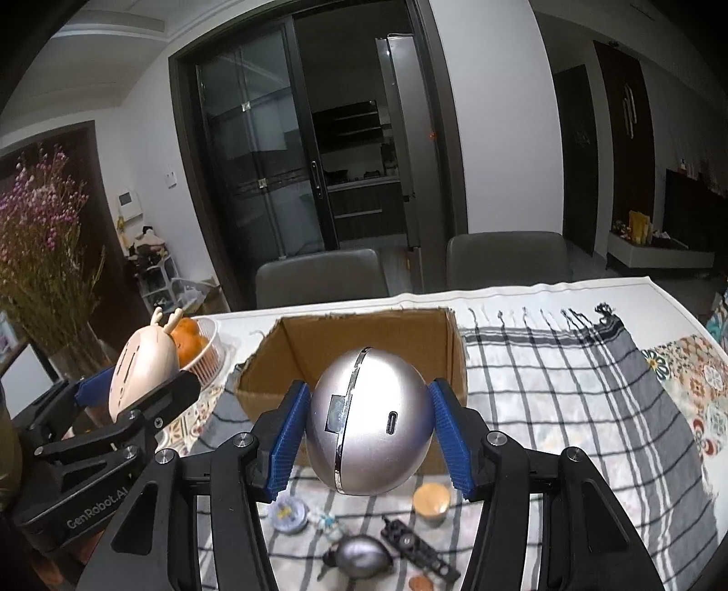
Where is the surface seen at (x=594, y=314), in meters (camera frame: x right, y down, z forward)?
(0.507, 0.002, 0.476)

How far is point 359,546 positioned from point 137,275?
198.5cm

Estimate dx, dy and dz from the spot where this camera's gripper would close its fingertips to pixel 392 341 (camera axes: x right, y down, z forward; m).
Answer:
(0.031, 0.000, 0.239)

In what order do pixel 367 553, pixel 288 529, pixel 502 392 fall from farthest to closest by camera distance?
pixel 502 392, pixel 288 529, pixel 367 553

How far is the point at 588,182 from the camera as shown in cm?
194.3

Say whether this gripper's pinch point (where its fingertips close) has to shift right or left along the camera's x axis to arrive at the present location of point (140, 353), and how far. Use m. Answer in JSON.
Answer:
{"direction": "left", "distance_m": 0.119}

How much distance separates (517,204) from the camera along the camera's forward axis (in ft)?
4.09

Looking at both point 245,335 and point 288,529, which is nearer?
point 288,529

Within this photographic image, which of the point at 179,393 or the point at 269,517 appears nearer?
the point at 179,393

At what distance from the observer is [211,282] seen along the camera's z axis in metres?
1.68

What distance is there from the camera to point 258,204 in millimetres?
1516

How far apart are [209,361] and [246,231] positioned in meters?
1.35

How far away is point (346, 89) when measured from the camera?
2.54 meters

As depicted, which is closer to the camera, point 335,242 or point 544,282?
point 544,282

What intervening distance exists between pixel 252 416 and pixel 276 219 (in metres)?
1.52

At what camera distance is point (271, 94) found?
3.741 ft

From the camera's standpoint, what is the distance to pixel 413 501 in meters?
0.24

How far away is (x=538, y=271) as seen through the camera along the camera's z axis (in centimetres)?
64.6

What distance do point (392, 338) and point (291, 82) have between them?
1541mm

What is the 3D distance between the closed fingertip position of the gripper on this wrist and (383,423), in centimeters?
3.5

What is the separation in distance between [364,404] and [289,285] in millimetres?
690

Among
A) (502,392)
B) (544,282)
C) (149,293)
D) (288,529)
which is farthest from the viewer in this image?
(149,293)

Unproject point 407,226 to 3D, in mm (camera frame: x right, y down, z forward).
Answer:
(245, -532, 1652)

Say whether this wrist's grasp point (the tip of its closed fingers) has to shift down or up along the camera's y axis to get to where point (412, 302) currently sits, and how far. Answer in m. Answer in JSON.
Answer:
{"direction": "up", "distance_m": 0.063}

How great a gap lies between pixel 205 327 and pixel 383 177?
2985 millimetres

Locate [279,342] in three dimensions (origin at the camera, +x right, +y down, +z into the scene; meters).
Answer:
(-0.121, 0.040, 0.369)

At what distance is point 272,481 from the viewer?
62 mm
